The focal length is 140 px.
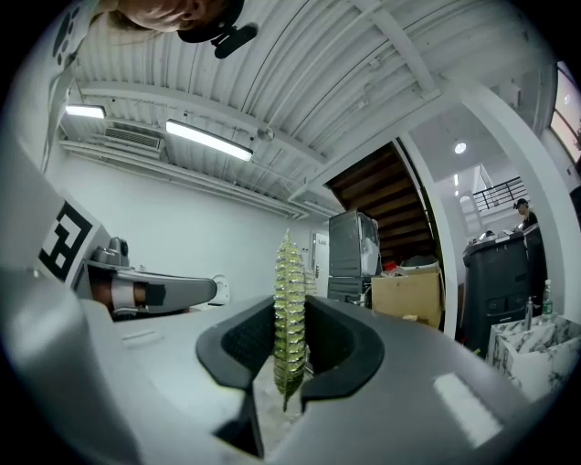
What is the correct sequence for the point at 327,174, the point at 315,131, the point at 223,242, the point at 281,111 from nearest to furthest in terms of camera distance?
the point at 281,111 → the point at 315,131 → the point at 327,174 → the point at 223,242

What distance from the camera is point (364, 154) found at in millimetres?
1524

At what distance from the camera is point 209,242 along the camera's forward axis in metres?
2.346

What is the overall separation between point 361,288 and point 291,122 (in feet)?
7.014

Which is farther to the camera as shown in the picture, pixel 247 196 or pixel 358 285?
pixel 247 196

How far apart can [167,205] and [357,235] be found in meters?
3.127

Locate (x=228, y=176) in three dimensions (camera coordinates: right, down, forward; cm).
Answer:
(-126.4, -112.8, 256.5)

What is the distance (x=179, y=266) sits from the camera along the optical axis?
1981 mm

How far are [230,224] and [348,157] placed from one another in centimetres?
236.9

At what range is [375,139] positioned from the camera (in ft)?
4.161

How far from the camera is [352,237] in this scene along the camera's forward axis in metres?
1.585

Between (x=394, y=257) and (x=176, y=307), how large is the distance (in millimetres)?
3343

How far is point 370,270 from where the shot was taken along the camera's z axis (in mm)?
1405

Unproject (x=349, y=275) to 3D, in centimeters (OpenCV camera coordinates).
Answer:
(68.0, 50.3, 149.3)

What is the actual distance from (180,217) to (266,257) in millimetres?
1841

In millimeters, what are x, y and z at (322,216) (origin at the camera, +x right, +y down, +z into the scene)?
(874, -418, 3632)

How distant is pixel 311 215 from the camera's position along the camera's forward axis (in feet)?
11.990

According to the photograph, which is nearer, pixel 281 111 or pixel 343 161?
pixel 281 111

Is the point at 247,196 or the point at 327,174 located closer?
the point at 327,174

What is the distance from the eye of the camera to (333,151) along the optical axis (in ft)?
5.982

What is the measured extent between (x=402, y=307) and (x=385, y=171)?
1.844m

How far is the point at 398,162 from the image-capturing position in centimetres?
151.0

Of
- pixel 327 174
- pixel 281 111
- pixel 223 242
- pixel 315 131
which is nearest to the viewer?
pixel 281 111
